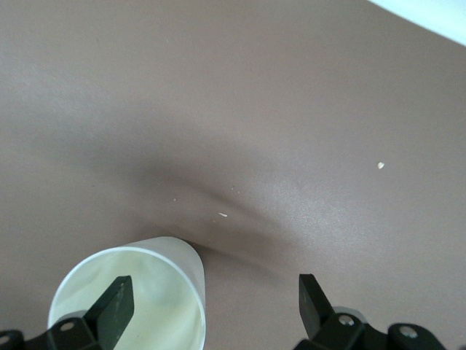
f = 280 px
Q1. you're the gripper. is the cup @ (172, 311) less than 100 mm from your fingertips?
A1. Yep.

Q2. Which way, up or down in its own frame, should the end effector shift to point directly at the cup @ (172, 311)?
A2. Down.

